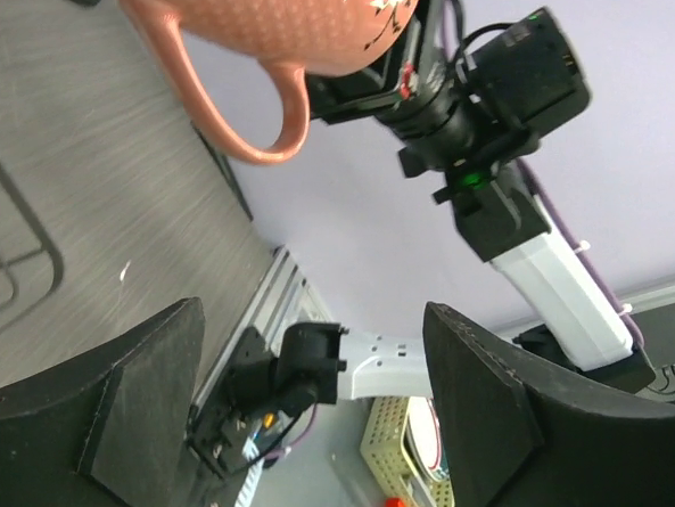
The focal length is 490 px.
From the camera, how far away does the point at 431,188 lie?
2.482 ft

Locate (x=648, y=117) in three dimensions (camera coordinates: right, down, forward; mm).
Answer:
(408, -178, 654)

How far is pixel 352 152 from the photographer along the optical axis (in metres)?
0.75

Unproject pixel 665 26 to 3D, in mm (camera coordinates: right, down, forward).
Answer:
(398, -275, 603)

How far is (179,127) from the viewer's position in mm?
685

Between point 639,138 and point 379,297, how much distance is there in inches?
17.86

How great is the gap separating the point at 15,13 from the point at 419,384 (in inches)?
22.21

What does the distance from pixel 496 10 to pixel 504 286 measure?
418mm

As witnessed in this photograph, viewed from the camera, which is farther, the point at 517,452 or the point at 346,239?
the point at 346,239

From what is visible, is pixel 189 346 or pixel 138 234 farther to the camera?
pixel 138 234

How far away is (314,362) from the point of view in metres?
0.51

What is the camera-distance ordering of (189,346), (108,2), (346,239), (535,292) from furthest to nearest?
(346,239)
(108,2)
(535,292)
(189,346)

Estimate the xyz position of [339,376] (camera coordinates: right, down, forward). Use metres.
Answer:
(0.002, 0.127, 0.509)

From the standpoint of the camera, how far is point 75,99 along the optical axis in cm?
51.8

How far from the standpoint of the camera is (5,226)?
1.301 ft

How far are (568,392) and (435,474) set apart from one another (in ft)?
2.96

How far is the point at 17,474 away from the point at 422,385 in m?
0.49

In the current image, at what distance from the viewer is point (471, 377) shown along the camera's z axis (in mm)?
103

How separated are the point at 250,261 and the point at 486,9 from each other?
18.33 inches

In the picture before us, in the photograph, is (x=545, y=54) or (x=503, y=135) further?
(x=503, y=135)

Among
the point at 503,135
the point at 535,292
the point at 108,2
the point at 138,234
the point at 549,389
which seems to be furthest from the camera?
the point at 108,2

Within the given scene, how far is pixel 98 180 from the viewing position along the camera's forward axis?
0.51 meters

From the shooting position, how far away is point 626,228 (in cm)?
73.1
